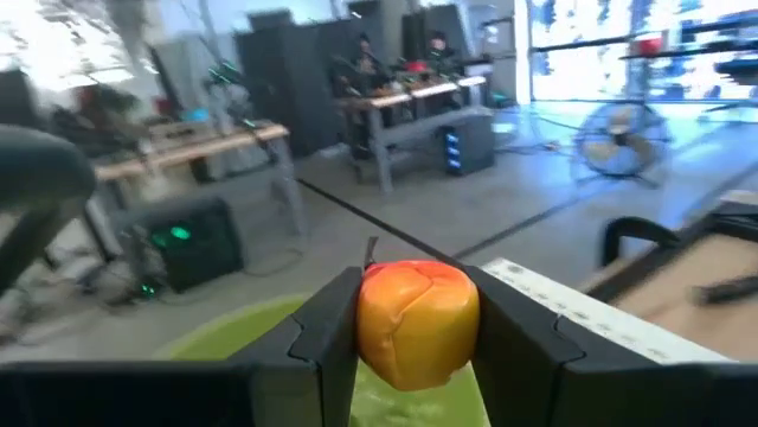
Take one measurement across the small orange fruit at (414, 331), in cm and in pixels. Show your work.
Physical size ~ 2.9 cm
Endpoints: (404, 390), (427, 260)
Size in the image = sqrt((427 - 404)**2 + (390 - 260)**2) = 132 px
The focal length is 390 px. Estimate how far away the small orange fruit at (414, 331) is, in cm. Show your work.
Distance from the camera = focal length * physical size / size in the image = 390 * 2.9 / 132 = 8.6 cm
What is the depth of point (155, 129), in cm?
268.6
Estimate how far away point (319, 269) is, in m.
2.610
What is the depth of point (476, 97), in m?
4.011
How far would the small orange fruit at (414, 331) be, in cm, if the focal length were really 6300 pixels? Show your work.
Distance from the camera = focal length * physical size / size in the image = 6300 * 2.9 / 132 = 138.4 cm
